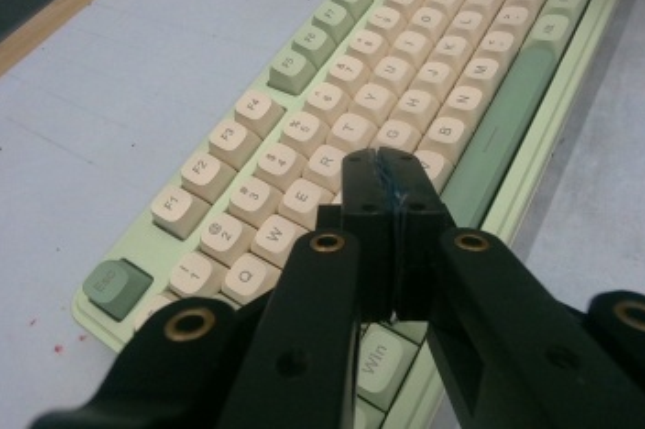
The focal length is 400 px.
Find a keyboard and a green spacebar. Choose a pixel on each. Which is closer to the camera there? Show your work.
Keyboard: at (435, 74), depth ≈ 18.0 cm
Green spacebar: at (481, 169), depth ≈ 15.3 cm
Compare the depths: 15.3 < 18.0
Closer: green spacebar
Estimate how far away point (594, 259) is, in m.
0.16
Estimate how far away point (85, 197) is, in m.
0.23
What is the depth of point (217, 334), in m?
0.06
